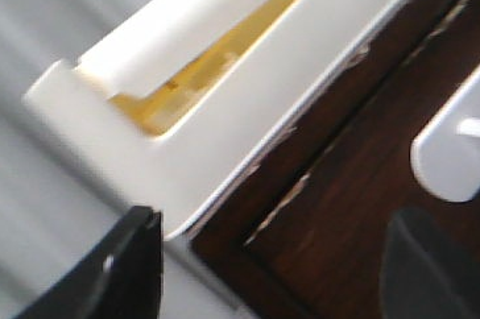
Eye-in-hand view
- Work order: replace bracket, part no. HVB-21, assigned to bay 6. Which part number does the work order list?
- HVB-21
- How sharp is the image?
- Soft and blurry
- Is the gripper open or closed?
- The gripper is open, with its two dark fingers apart.
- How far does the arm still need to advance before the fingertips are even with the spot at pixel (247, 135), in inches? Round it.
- approx. 4 in
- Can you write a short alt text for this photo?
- A tilted, blurry close-up of a white object with a yellow interior beside a dark brown wooden surface, seen between gripper fingers.
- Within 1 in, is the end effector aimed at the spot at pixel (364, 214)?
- no
